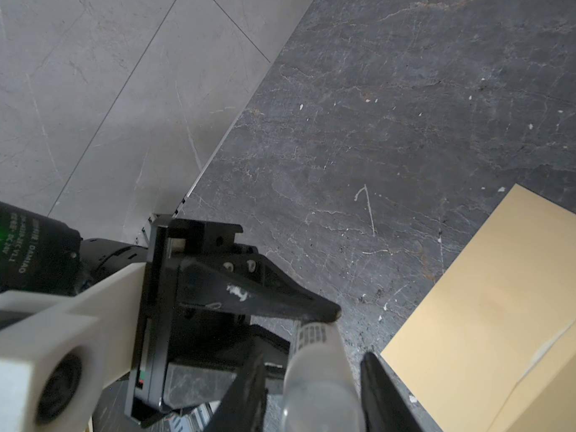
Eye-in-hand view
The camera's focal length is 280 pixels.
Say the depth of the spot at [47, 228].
0.176 m or so.
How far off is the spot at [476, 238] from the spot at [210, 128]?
Approximately 0.591 m.
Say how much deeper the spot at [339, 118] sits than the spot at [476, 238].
About 0.156 m further away.
